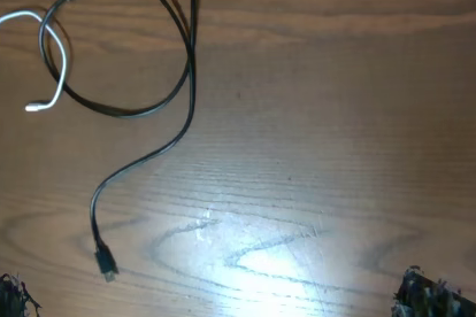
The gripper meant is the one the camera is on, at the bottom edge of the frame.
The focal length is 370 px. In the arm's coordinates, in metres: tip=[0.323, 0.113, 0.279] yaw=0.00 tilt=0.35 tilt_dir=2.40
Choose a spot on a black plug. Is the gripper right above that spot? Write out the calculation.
Black plug: at (105, 258)
Going straight down, the gripper lands at: (276, 157)
Offset right in the image ≈ -0.197 m
Offset up in the image ≈ -0.133 m
Image right, in the arm's axes = (cos(yaw), sin(yaw)) = (cos(0.00), sin(0.00)) = (1.000, 0.000)
Image up, in the arm's axes = (-sin(yaw), cos(yaw)) = (0.000, 1.000)
Move = offset right · image right + offset up · image up = -0.197 · (1.000, 0.000) + (-0.133) · (0.000, 1.000) = (-0.197, -0.133) m
Target = tip + move = (0.323, 0.113) + (-0.197, -0.133) = (0.126, -0.020) m
Distance to move = √((-0.197)² + (-0.133)²) = 0.238 m
Lined up (within 0.02 m)? 0.238 ≥ 0.02, so no
